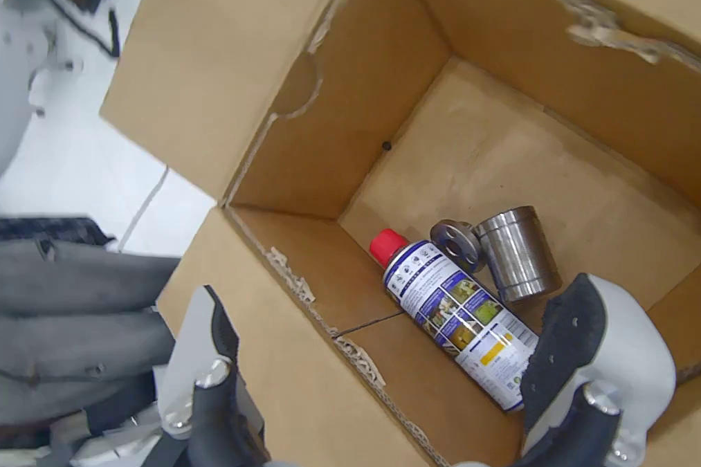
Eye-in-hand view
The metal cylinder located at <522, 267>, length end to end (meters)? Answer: about 0.071 m
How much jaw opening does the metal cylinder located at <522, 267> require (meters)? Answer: about 0.050 m
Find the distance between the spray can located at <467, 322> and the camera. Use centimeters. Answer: about 26.8 cm
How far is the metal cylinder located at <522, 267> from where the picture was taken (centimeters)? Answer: about 26.3 cm
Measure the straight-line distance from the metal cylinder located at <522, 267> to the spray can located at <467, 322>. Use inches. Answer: about 2.5 in
